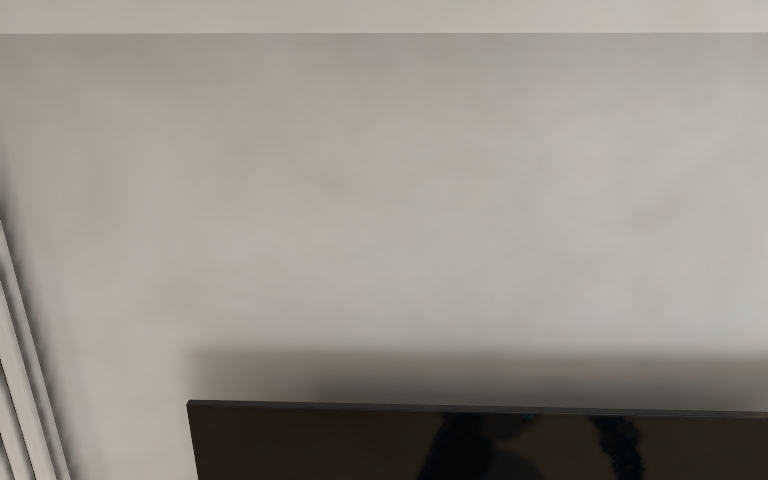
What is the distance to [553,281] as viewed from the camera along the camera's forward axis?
141.2cm

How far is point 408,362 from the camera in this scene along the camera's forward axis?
151.5 centimetres

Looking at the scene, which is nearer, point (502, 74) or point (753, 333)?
point (502, 74)

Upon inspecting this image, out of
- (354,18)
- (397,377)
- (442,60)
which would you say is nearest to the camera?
(354,18)

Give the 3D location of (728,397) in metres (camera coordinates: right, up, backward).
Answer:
(0.872, -0.399, -1.519)

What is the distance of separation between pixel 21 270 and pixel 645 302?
1.501m

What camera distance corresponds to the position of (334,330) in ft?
4.878

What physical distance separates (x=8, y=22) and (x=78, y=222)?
0.790 m

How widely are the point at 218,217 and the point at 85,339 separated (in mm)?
506

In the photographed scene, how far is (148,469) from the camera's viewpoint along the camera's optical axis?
1686 millimetres

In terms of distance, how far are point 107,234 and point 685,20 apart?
1.254 metres

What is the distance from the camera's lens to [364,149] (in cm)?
130.6

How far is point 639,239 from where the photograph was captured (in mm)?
1363

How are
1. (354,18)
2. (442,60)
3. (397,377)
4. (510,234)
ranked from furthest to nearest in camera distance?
(397,377), (510,234), (442,60), (354,18)

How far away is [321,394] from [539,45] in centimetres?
99.1

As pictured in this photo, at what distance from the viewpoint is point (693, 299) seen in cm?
141.6

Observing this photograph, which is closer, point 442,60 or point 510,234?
point 442,60

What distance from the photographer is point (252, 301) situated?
146.4 cm

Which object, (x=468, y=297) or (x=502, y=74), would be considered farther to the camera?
(x=468, y=297)

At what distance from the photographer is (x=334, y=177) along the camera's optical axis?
1.333 m

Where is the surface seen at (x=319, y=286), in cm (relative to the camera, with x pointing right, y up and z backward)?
(-15.5, -11.2, -144.1)

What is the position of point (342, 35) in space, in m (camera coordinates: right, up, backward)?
(-0.084, 0.414, -1.216)

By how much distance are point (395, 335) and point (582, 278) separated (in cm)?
46.7
